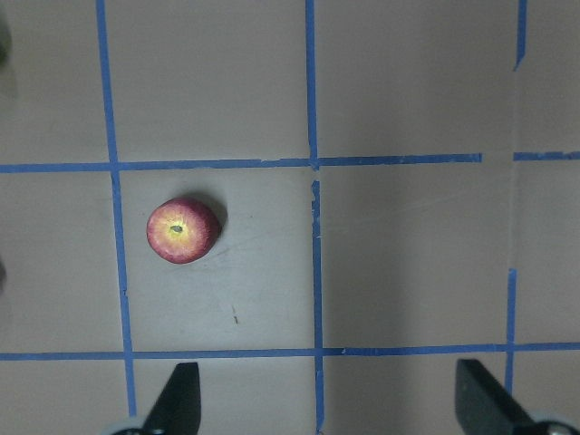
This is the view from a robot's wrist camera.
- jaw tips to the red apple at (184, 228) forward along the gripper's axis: 11 inches
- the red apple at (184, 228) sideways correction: left by 5 inches
